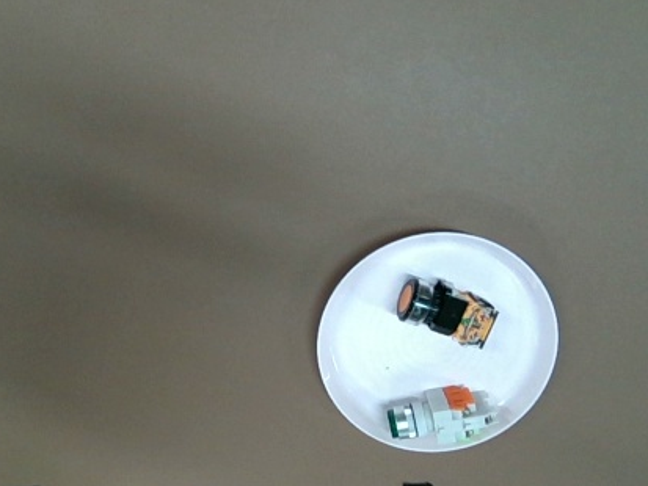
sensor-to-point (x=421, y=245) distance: 47 centimetres.
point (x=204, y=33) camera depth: 44 centimetres.
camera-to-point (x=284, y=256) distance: 48 centimetres.
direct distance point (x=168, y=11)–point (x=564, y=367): 41 centimetres.
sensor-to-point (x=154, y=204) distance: 47 centimetres.
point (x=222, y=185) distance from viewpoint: 46 centimetres.
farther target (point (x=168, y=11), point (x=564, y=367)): Point (x=564, y=367).
